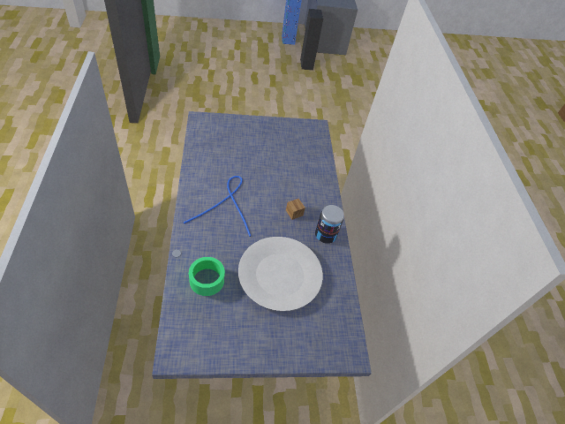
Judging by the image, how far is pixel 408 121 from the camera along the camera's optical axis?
1.323 m

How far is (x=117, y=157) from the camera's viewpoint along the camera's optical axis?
1.790 meters

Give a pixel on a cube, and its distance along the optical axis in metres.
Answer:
[295,208], 1.347 metres

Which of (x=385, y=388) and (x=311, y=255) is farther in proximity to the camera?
(x=385, y=388)

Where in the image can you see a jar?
[329,223]

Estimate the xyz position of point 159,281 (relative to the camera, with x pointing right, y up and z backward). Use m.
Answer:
(-0.568, -0.319, -1.953)

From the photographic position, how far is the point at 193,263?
1.174 metres

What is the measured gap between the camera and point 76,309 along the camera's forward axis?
1.361 meters

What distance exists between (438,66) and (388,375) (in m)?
0.973

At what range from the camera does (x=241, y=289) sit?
1.196m

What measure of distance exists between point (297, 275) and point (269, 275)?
8.3cm

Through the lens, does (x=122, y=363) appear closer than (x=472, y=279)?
No

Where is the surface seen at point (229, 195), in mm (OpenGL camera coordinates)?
(-173, 54, -1397)

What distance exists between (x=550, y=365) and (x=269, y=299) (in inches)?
60.25

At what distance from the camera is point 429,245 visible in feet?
3.785

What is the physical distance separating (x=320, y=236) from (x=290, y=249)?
0.103 metres

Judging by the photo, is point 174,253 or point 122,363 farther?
point 122,363

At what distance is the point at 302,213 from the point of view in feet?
4.502

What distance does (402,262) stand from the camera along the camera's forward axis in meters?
1.331

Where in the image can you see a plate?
(280, 273)
